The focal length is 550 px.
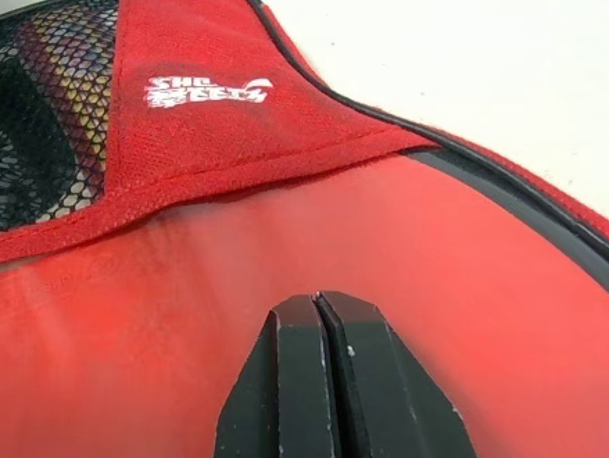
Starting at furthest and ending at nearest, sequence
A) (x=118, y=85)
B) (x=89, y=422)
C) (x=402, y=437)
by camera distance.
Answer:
(x=118, y=85)
(x=89, y=422)
(x=402, y=437)

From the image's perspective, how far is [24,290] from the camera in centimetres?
11.1

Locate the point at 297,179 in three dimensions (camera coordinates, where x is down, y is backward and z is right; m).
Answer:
(-0.011, -0.131, -0.002)

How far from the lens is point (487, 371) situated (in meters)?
0.100

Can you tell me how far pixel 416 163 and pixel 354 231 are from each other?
0.077 feet

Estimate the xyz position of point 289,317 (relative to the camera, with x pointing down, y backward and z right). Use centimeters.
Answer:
(1.3, -8.2, -0.2)

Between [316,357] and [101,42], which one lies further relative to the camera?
[101,42]

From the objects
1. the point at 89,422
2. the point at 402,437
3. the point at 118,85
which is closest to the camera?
the point at 402,437

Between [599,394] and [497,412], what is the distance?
1.9 cm

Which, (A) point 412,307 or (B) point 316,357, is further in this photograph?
(A) point 412,307

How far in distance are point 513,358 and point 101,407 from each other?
0.249 ft

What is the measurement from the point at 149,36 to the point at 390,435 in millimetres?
137

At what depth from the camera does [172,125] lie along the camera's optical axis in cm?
13.1

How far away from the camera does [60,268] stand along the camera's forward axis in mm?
116

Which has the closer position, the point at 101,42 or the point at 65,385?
the point at 65,385

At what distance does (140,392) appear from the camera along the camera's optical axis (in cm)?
9.8

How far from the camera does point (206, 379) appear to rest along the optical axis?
3.89 inches

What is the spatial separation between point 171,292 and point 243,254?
0.017 meters

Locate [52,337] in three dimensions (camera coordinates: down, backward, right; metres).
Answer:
(0.022, -0.104, -0.050)

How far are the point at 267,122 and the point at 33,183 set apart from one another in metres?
0.058

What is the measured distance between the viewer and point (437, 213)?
5.06 inches

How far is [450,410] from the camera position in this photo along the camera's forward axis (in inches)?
2.69

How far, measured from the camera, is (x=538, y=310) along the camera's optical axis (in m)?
0.111
